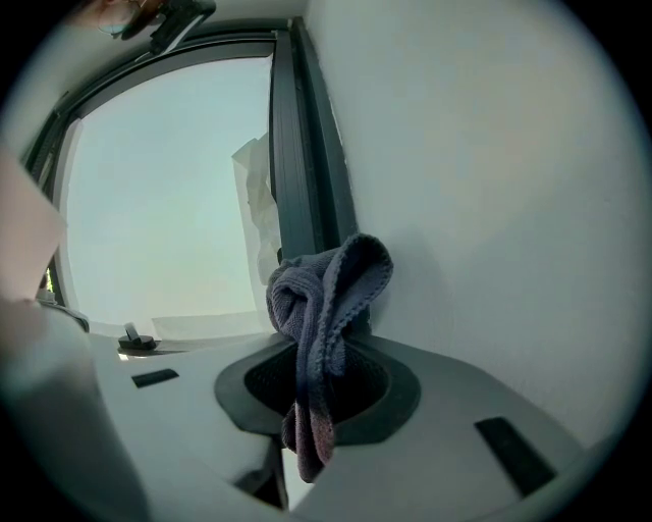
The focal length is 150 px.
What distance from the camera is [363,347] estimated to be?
7.1 centimetres

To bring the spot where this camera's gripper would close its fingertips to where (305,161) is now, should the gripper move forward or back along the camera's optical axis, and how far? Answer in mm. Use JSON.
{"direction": "forward", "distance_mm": 32}

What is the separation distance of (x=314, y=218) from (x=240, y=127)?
332 millimetres

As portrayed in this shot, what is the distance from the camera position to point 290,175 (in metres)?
0.145

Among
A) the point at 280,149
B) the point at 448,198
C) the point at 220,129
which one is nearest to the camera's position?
the point at 448,198

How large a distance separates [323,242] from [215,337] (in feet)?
1.097

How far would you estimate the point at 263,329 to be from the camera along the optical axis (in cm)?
30.5

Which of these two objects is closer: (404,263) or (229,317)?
(404,263)

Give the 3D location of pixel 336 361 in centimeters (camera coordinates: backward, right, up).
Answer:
(-7.6, 0.7, -5.8)

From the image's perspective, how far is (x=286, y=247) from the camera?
0.149 meters

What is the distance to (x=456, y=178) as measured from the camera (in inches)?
2.13

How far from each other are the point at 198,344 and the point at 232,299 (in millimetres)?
138

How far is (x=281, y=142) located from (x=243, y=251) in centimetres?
21.0

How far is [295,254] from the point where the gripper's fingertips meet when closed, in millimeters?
72

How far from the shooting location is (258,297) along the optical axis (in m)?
0.298

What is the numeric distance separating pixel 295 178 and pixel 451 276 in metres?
0.148

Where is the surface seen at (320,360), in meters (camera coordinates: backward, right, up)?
(-0.073, -0.002, -0.055)

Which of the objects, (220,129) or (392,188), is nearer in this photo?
(392,188)

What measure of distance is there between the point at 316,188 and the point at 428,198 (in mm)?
99

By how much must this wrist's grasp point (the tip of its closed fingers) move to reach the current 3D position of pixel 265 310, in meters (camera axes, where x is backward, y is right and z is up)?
(-0.196, -0.118, -0.058)

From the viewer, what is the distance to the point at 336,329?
78 mm

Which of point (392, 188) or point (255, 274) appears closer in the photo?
point (392, 188)

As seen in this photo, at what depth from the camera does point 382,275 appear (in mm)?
86

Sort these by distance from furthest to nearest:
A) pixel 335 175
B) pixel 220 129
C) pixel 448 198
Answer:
pixel 220 129 → pixel 335 175 → pixel 448 198

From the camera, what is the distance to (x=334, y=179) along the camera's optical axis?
12.1cm

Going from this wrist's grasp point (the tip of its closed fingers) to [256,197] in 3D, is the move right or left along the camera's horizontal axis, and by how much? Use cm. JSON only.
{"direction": "left", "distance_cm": 10.4}

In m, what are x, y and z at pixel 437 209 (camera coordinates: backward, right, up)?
(-0.066, 0.057, 0.024)
